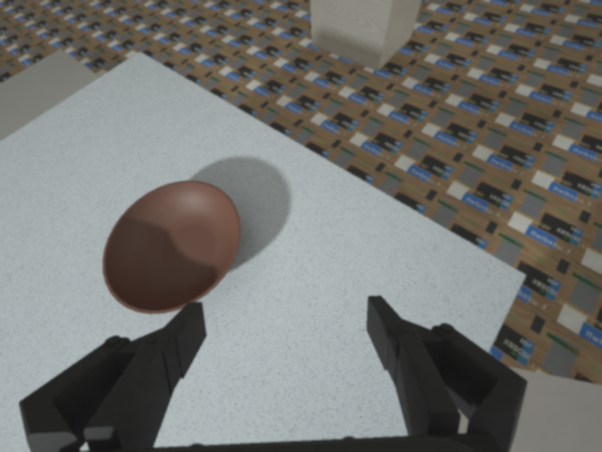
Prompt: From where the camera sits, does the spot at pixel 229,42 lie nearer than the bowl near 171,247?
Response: No.

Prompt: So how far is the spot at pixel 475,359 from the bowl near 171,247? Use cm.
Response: About 29.9cm.

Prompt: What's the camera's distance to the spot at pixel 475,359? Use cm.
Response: About 7.4cm.

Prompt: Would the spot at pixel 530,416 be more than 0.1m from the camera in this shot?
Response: Yes.

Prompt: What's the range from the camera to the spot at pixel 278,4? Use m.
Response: About 1.697m.

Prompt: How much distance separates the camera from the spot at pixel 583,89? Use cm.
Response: About 111.9cm.

